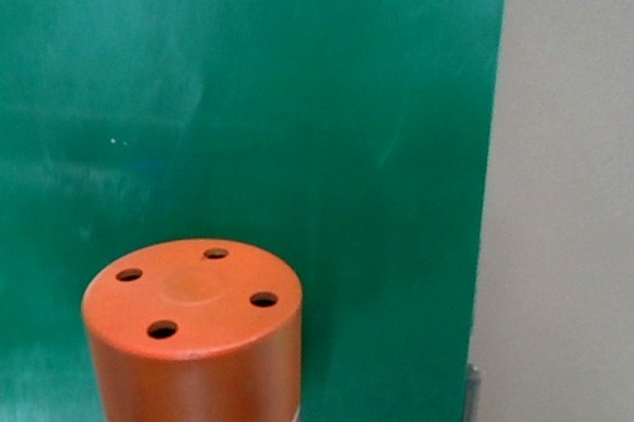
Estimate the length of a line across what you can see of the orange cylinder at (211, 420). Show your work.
True span ≈ 4.0 cm
Opposite edges: (106, 420), (297, 420)
Span in the image = 297 - 106 = 191 px
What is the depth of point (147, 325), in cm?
10.6
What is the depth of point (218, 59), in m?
0.16
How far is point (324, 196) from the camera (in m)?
0.17
